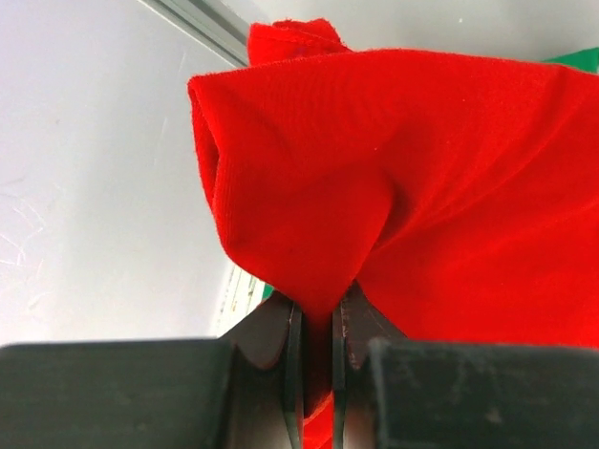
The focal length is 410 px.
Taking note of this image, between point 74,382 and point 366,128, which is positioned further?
point 366,128

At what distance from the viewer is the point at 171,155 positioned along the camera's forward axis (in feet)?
1.26

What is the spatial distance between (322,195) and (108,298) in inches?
12.51

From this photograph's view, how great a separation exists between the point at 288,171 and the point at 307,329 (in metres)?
0.04

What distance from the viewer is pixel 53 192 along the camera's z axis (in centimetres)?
30.9

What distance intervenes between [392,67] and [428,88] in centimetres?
1.2

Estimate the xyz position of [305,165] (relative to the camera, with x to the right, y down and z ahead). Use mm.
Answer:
(2, -15, 108)

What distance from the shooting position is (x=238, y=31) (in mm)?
392

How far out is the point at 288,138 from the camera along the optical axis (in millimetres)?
103

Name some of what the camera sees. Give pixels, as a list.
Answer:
- red t-shirt (454, 176)

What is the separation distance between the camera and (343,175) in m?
0.11

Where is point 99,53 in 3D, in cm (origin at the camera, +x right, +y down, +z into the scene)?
(-14.6, -12.6, 31.0)

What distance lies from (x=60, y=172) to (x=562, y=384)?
34.4cm

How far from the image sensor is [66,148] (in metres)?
0.31

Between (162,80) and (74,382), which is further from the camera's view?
(162,80)

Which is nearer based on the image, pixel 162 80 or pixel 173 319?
pixel 162 80

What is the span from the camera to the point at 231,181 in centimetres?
10.3

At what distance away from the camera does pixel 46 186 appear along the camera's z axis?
1.001 feet
